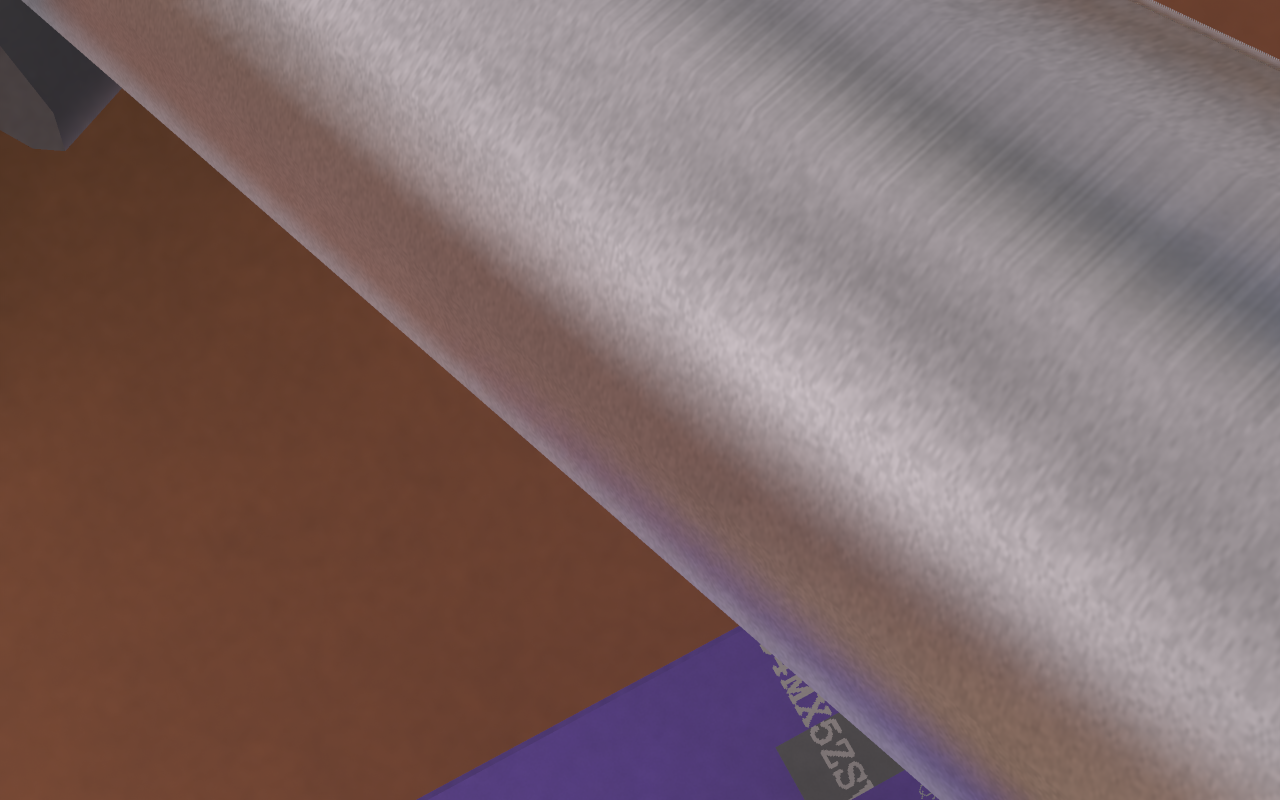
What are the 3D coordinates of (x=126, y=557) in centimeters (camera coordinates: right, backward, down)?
(-37.9, -147.6, 11.6)

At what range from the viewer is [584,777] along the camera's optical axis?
0.609 metres

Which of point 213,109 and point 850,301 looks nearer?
point 850,301

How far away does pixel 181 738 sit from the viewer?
1436 mm

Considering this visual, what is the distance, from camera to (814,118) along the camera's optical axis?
19.6 centimetres

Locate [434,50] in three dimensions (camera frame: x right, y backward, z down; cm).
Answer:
(-2.4, -23.1, -4.0)

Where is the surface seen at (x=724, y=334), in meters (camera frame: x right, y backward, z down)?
(0.008, -0.196, -0.006)

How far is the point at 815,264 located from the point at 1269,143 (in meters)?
0.043

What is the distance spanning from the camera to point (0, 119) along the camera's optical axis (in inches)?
15.78

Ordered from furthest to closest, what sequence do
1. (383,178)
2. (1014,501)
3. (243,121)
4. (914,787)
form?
(914,787) → (243,121) → (383,178) → (1014,501)

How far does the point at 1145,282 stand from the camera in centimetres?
17.2

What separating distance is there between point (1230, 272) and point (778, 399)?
0.145ft

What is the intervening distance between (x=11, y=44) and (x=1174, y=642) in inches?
9.85

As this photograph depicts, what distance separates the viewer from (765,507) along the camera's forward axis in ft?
0.642

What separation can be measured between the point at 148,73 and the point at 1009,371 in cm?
16.1

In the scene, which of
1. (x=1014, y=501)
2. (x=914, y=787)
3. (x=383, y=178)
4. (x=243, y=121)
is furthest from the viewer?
(x=914, y=787)

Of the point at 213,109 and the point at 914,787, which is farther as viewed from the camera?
the point at 914,787

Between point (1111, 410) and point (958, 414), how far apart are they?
1.5cm

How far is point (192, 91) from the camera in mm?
276

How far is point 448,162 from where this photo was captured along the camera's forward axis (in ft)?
0.749

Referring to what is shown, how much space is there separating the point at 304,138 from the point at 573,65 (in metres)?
0.050

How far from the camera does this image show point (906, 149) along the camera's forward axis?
19.0cm

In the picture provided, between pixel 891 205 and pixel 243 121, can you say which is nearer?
pixel 891 205
